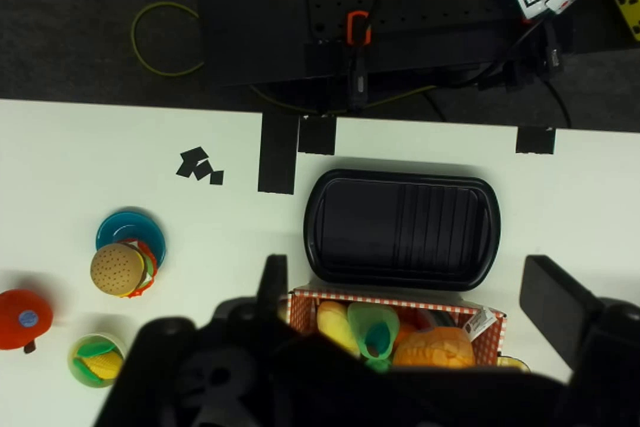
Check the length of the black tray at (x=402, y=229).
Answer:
0.259 m
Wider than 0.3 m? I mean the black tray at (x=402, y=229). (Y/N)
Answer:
N
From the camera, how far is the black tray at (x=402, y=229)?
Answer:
0.601 m
